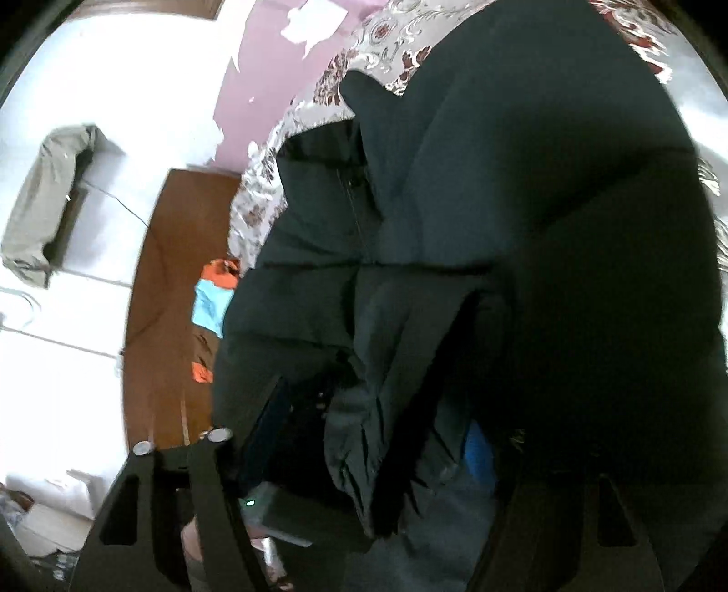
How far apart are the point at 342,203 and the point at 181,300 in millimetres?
1095

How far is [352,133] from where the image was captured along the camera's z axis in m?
0.24

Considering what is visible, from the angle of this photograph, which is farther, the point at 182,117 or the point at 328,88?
the point at 182,117

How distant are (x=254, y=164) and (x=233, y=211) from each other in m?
0.28

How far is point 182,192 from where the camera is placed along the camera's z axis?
3.531 feet

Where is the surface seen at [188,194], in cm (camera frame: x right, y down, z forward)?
(-87.3, -55.7, 109.1)

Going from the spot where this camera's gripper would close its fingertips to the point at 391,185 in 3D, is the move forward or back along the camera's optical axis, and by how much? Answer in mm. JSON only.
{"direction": "forward", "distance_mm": 56}

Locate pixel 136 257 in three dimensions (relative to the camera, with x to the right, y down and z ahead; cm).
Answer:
(-107.8, -23.6, 96.6)

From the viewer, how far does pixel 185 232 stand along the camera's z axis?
1.06 metres

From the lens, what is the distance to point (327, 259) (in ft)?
0.84

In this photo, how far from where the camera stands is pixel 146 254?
0.96 meters

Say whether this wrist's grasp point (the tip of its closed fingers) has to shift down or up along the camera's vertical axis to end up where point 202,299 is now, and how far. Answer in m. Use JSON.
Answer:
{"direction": "up", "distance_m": 0.071}

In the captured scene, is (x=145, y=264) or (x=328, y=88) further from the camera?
(x=145, y=264)

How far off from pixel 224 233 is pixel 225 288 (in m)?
0.37

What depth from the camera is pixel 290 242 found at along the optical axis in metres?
0.28

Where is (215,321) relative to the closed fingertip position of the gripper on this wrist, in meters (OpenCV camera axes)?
(-0.584, 0.018, 0.846)

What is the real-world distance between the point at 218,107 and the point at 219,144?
24.9cm

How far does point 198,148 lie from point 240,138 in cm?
25.1

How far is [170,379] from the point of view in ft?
3.08

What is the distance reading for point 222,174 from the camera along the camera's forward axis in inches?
47.12

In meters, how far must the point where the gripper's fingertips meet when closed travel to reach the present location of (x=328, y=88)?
0.66

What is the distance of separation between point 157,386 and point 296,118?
1123mm

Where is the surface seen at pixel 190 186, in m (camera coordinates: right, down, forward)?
(-0.879, -0.607, 1.101)

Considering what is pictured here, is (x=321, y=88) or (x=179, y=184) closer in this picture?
(x=321, y=88)

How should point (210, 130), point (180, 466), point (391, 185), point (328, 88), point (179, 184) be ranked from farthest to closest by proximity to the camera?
point (179, 184) > point (210, 130) > point (328, 88) > point (391, 185) > point (180, 466)

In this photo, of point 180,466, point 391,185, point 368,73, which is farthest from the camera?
point 368,73

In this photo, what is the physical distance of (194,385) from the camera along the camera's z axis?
38.71 inches
